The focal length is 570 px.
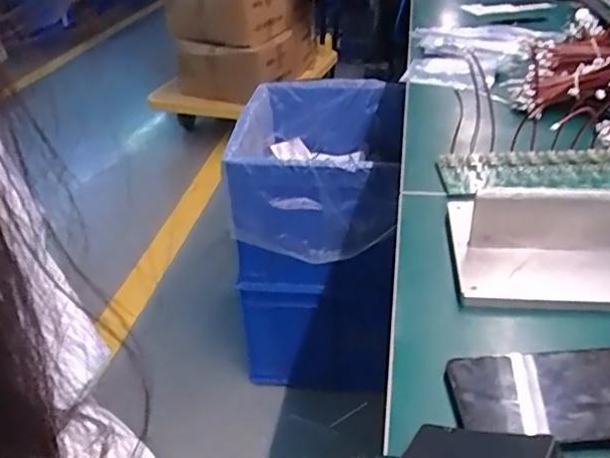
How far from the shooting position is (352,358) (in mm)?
1153

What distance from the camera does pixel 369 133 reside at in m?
1.256

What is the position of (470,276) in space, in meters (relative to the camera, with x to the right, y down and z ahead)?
(0.131, 0.038, 0.447)

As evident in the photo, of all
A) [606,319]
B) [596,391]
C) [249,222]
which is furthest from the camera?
[249,222]

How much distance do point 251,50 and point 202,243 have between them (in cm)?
101.8

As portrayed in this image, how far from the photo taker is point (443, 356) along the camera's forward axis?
39.3 centimetres

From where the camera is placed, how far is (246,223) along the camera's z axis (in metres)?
1.024

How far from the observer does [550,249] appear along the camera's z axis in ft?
1.553

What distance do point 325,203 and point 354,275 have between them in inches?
7.88

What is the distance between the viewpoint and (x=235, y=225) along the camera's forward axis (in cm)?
104.3

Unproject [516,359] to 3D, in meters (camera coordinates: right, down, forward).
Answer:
(0.142, 0.087, 0.379)

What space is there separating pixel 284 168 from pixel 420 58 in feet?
0.925

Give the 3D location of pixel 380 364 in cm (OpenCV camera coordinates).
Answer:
(15.0, 26.7, 112.4)

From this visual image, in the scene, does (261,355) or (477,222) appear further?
(261,355)

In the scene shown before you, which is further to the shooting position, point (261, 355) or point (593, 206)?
point (261, 355)

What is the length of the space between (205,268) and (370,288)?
1.341 feet

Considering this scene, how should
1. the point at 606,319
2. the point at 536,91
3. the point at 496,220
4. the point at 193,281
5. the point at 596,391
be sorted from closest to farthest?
the point at 596,391
the point at 606,319
the point at 496,220
the point at 536,91
the point at 193,281

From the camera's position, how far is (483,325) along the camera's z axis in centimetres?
42.1

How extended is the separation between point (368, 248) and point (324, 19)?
1.681 metres

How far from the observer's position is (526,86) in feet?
2.350

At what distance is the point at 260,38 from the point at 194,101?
0.409 meters

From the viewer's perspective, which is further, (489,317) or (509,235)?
(509,235)

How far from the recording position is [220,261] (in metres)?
1.266
